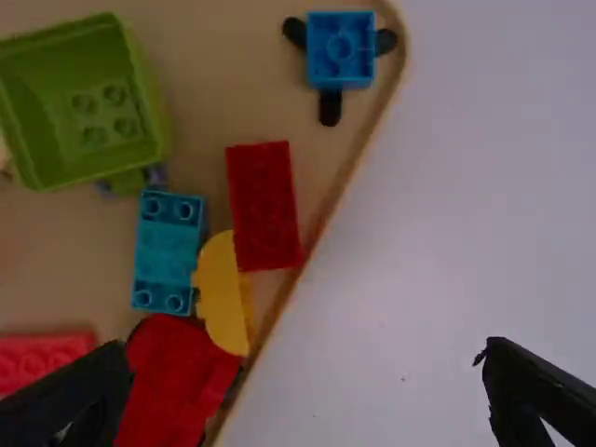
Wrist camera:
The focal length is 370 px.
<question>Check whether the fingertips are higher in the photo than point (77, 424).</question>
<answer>yes</answer>
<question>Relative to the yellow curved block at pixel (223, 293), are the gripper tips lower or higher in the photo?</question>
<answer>lower</answer>
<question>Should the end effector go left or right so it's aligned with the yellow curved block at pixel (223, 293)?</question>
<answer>left</answer>
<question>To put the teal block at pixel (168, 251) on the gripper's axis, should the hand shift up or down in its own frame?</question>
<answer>down</answer>
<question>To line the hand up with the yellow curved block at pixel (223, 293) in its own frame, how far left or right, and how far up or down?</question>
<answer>left: 4.1 cm, down: 3.7 cm</answer>
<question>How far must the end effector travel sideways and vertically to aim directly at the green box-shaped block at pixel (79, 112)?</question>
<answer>left: 11.0 cm, up: 4.6 cm</answer>
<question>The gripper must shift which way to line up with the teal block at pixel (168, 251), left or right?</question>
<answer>left</answer>
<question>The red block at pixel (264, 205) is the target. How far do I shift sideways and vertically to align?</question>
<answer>left: 2.1 cm, up: 0.1 cm</answer>
